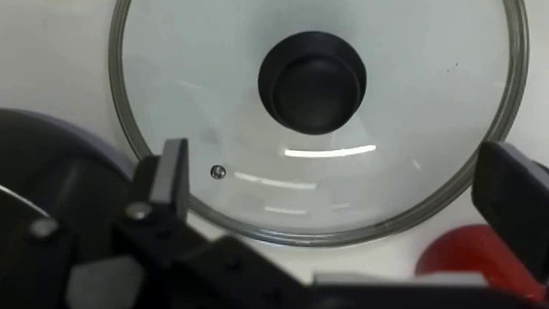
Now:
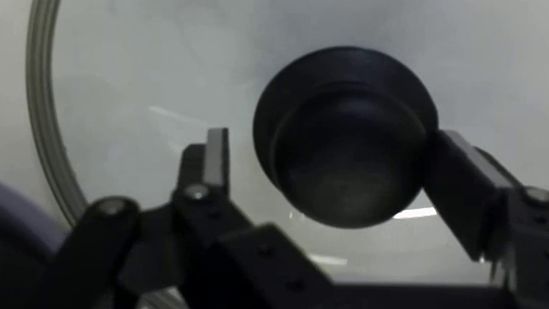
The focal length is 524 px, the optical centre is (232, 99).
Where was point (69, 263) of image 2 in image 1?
on the gripper
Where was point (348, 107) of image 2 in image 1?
[313, 66]
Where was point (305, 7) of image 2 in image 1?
[286, 9]
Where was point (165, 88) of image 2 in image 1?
[197, 62]
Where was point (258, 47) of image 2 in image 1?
[257, 34]
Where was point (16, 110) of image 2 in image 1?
[95, 79]
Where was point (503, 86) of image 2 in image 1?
[406, 56]
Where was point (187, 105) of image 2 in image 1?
[211, 73]
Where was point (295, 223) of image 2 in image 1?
[281, 148]
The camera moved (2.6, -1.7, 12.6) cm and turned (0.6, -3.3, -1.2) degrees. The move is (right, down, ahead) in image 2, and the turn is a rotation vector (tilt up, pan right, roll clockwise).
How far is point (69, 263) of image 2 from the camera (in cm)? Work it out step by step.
Match in image 1: it moves with the camera, so can't triangulate
Estimated depth ≈ 9.7 cm
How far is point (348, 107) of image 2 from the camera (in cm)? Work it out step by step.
Match in image 1: (313, 66)
Lens distortion: small
With the camera's turn undone = (313, 66) rotated by (-0.6, 3.3, 1.2) degrees = (345, 73)
Shift in y = 73 - 107 = -34 px
Pixels from centre = 73 - 99 = -26 px
Depth = (focal length * move down - pixels from centre * move ahead) / shift = (524 * (-1.7) - (-26) * 12.6) / (-34) = (-890.8 - (-327.6)) / (-34) = -563.2 / (-34) = 16.6 cm
